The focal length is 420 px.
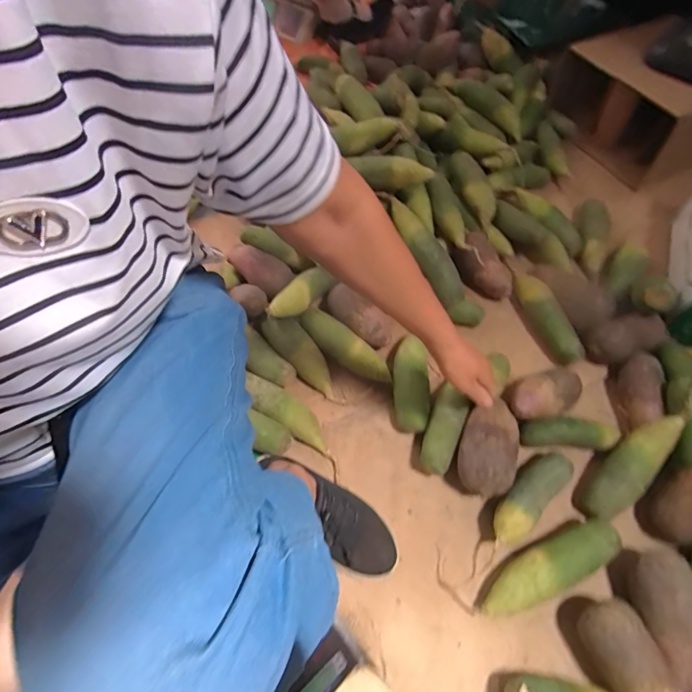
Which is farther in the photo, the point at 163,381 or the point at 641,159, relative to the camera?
the point at 641,159

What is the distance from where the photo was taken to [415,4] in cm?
131.3

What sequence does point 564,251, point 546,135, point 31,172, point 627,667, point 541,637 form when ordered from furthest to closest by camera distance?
point 546,135
point 564,251
point 541,637
point 627,667
point 31,172

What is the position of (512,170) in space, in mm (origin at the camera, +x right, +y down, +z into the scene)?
(375, -396, 953)

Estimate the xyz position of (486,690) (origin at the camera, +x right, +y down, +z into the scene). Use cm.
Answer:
(17.4, 42.8, 52.5)

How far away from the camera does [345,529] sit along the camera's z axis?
0.573 metres

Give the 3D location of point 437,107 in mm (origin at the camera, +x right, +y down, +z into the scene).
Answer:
(207, -539, 960)

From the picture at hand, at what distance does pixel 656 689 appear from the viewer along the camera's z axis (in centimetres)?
47.8

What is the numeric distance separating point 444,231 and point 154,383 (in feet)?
2.216

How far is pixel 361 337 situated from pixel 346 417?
143 millimetres

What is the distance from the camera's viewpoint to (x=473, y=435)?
2.070 ft

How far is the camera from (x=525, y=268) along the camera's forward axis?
2.928 feet

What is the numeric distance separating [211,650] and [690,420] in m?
0.732

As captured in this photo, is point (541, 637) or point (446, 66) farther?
point (446, 66)

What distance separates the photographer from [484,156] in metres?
0.951

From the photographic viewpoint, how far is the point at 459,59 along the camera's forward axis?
1236 millimetres

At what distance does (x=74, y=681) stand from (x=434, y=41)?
1.488 metres

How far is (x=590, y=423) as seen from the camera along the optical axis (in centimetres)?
66.8

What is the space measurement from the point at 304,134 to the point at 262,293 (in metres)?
0.500

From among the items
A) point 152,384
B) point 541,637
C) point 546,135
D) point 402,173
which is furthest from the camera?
point 546,135

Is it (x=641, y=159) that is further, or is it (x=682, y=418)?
(x=641, y=159)

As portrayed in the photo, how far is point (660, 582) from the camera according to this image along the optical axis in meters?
0.539

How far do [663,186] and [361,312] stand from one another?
0.825 metres
